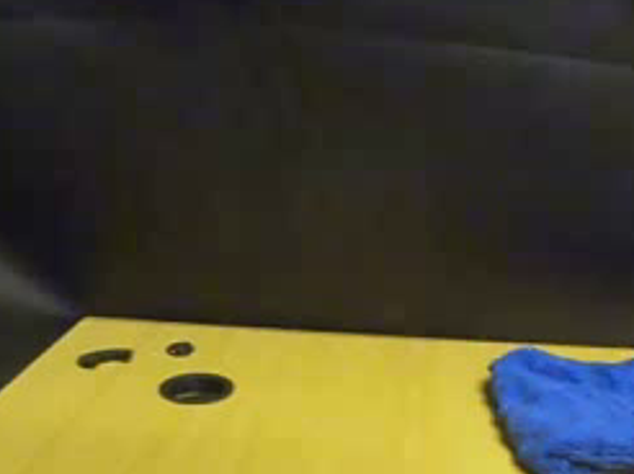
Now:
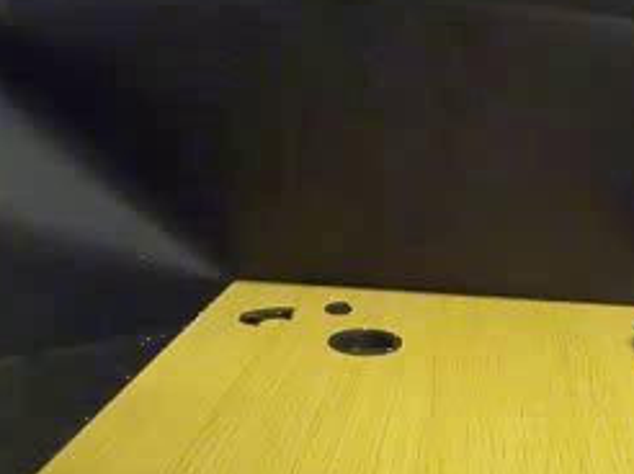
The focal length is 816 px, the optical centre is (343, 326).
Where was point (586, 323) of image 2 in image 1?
[434, 365]
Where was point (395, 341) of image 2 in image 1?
[228, 387]
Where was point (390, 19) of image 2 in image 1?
[218, 50]
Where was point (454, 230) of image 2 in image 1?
[295, 268]
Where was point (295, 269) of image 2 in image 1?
[147, 306]
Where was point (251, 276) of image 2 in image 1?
[103, 313]
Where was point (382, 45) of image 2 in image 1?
[211, 78]
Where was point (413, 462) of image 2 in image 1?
out of view
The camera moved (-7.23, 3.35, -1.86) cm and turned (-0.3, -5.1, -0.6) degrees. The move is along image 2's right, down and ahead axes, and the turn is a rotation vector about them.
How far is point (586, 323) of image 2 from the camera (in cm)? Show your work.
Match in image 1: (434, 365)
Lens distortion: too large to triangulate
Depth ≈ 65.4 cm
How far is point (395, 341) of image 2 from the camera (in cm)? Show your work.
Match in image 1: (228, 387)
Lens distortion: too large to triangulate
Depth ≈ 61.7 cm
